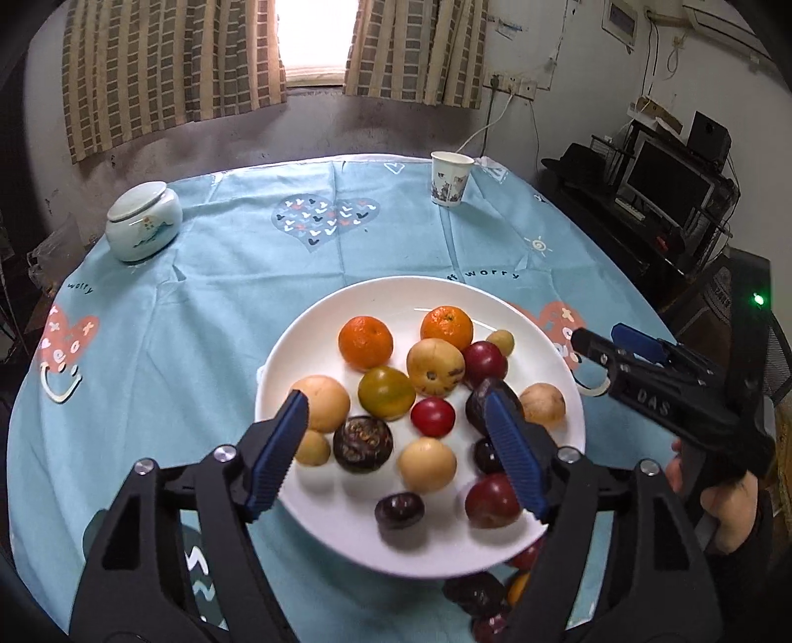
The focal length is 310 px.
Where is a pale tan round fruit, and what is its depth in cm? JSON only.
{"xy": [324, 402], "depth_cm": 19.5}
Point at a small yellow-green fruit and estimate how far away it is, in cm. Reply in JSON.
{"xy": [500, 341], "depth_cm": 25.0}
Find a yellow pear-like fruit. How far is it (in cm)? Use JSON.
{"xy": [435, 366], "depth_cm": 21.8}
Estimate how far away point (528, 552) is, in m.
0.14
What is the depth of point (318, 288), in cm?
31.9
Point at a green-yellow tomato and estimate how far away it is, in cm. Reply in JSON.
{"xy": [386, 393], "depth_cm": 20.3}
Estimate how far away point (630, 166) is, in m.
1.02
